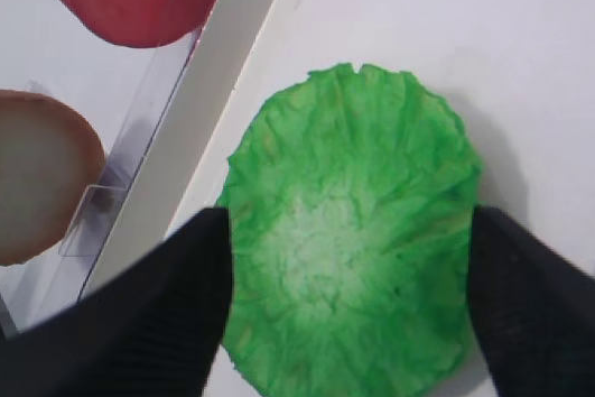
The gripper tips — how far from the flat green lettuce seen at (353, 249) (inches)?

2.5 in

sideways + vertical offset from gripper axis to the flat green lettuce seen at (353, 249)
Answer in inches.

0.1 in to the right; 1.5 in down

